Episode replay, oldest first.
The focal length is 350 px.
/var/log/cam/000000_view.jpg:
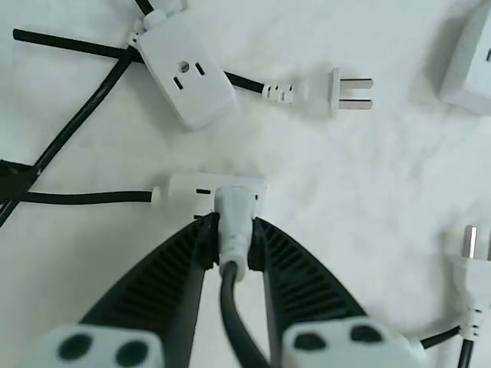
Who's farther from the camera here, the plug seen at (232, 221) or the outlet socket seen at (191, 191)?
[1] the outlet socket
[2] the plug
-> 1
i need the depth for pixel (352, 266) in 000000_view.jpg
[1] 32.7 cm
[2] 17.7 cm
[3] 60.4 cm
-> 2
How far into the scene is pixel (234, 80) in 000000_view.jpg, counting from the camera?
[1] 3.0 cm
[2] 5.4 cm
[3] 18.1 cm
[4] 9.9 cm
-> 3
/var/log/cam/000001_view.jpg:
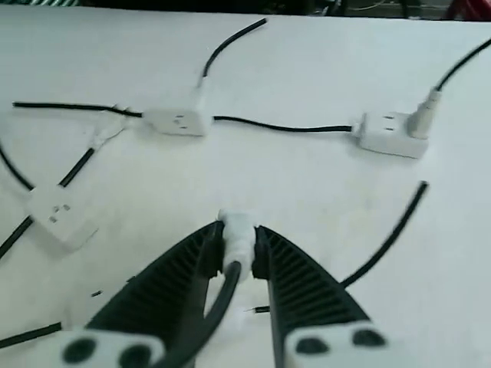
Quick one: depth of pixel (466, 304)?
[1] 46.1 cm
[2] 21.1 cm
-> 2
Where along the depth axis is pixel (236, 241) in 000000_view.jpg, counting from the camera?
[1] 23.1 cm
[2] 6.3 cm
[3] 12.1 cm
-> 3
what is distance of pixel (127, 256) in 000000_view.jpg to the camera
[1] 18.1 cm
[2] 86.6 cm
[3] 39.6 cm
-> 1
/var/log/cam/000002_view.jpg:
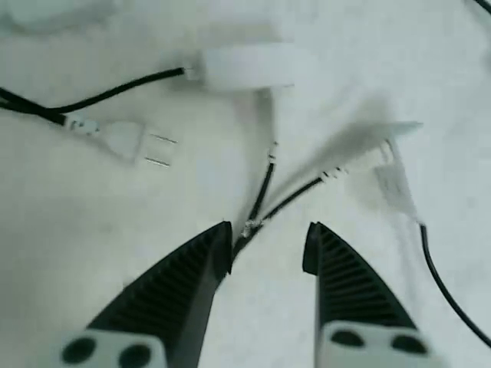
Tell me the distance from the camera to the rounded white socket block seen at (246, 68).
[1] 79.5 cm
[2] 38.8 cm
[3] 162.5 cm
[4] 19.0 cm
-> 4
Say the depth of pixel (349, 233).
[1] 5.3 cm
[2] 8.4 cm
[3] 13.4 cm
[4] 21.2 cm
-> 4
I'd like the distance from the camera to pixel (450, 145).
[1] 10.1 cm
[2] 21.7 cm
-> 2
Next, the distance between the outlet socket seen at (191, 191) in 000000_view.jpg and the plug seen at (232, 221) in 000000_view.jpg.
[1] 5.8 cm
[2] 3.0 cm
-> 1
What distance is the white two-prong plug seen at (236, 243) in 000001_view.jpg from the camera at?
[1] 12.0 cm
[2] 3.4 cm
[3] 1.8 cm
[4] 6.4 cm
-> 1
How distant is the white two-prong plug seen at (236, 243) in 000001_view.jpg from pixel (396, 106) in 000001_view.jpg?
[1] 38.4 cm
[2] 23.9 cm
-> 2
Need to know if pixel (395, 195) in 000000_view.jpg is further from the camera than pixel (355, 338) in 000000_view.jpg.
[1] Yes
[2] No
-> 1
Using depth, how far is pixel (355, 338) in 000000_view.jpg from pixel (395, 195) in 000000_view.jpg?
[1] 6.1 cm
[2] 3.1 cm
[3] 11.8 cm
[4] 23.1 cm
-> 3
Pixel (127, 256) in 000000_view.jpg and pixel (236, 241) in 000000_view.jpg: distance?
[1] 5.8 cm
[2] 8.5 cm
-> 2
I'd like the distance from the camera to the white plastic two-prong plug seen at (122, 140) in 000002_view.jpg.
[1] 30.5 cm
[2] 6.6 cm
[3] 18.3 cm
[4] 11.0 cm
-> 3
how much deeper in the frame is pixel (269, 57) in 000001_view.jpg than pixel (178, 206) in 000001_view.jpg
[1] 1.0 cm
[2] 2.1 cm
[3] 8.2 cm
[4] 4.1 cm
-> 3
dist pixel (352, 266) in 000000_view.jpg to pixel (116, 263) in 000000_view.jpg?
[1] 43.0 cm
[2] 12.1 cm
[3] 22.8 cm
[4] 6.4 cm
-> 2
